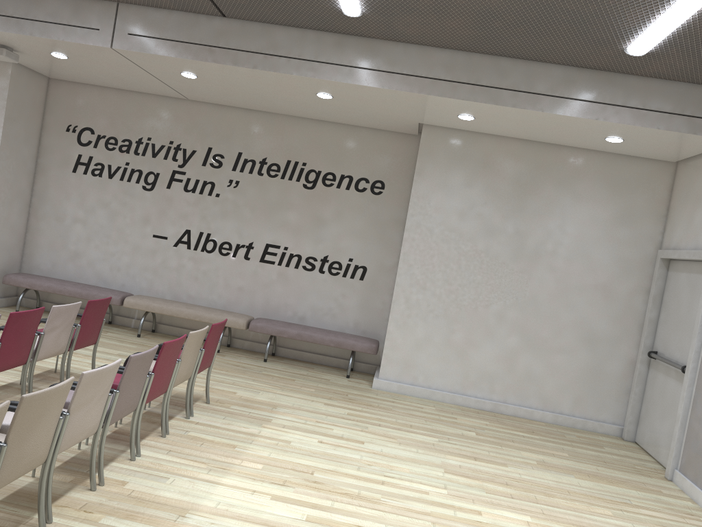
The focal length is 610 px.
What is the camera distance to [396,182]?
346 inches

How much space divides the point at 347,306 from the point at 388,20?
4288 millimetres

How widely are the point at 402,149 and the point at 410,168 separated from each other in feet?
0.97

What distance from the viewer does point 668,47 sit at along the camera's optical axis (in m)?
5.28

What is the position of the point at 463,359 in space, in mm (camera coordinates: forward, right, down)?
(7904, 1457, 1245)

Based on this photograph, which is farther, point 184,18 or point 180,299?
point 180,299

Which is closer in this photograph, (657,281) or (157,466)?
(157,466)

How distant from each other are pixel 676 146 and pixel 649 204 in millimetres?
1077

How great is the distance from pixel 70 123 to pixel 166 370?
19.9 ft

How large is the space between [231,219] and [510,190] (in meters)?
4.03

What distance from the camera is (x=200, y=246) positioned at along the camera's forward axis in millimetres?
9097

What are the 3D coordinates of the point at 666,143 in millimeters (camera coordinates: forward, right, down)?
(6665, 3453, -1318)

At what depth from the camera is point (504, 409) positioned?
7.81 m

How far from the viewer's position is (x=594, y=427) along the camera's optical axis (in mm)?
7699

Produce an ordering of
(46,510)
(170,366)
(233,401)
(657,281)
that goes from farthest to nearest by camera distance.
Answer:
(657,281), (233,401), (170,366), (46,510)

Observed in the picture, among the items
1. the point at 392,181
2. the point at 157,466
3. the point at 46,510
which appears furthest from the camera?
the point at 392,181

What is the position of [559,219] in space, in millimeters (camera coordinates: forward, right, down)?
(7732, 2655, -570)

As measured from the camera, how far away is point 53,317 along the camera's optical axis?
526cm

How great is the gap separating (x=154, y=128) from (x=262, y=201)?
77.9 inches

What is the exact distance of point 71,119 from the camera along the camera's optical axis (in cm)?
925

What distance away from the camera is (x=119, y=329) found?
8.93 metres

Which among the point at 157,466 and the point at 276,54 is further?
the point at 276,54

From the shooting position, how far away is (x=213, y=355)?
604 centimetres
